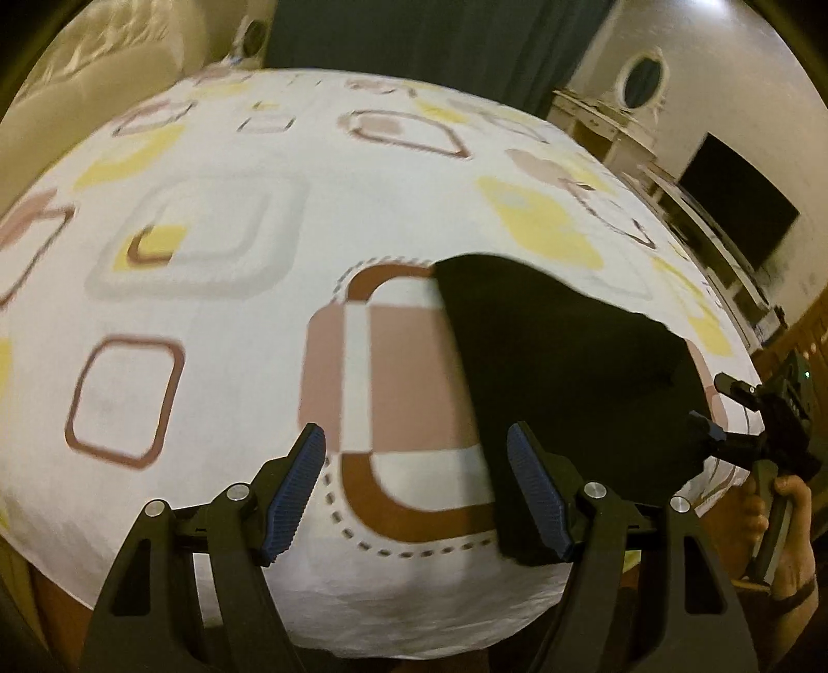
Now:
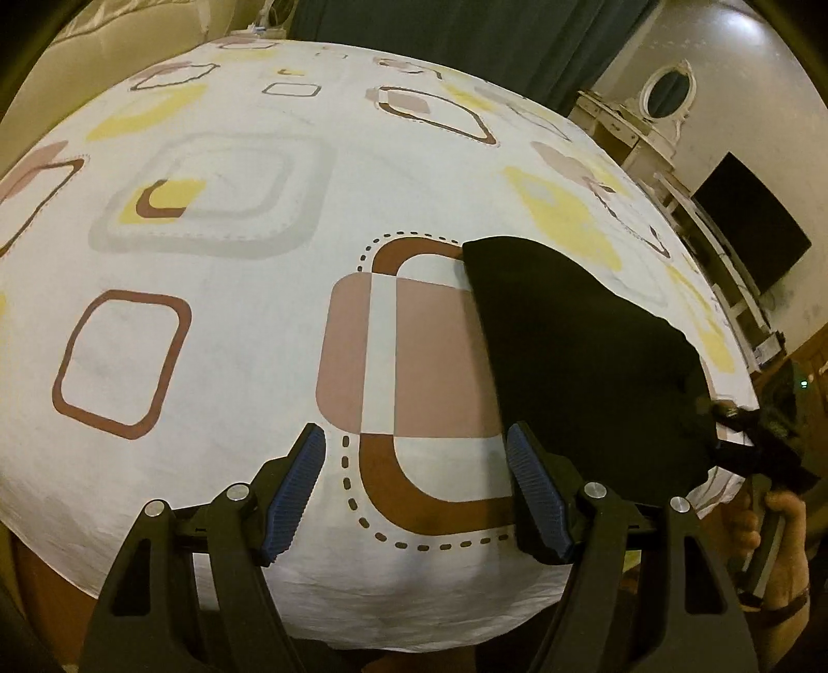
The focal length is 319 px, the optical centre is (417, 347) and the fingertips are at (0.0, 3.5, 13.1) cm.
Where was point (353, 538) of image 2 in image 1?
[339, 548]
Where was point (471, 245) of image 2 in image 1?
[441, 264]
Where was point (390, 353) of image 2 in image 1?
[365, 376]
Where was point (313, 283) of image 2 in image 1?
[291, 315]
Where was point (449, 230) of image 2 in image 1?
[422, 250]
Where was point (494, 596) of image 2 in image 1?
[487, 600]
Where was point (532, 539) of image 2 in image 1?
[525, 541]
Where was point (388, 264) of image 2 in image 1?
[361, 292]
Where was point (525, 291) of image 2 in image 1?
[493, 305]
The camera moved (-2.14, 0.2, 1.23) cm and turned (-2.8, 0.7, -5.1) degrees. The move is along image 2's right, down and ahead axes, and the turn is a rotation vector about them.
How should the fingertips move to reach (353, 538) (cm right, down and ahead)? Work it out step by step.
In image 1: (339, 548)
Lens distortion: too large to triangulate
Depth ≈ 13.9 cm
Right of the camera ≈ -3.2 cm
Down from the camera ≈ 9.7 cm
Offset = (right, down, depth) - fingertips = (-3.2, 9.7, 13.9) - (0.0, 3.5, 13.1) = (-3.2, 6.2, 0.8) cm
Between the fingers? no
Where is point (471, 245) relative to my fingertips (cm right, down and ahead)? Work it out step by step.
In image 1: (441, 264)
Lens distortion: too large to triangulate
Depth ≈ 26.7 cm
Right of the camera ≈ 4.8 cm
Down from the camera ≈ -9.0 cm
Offset = (right, down, depth) - fingertips = (4.8, -9.0, 26.7) - (0.0, 3.5, 13.1) = (4.8, -12.5, 13.6) cm
Between the fingers? no
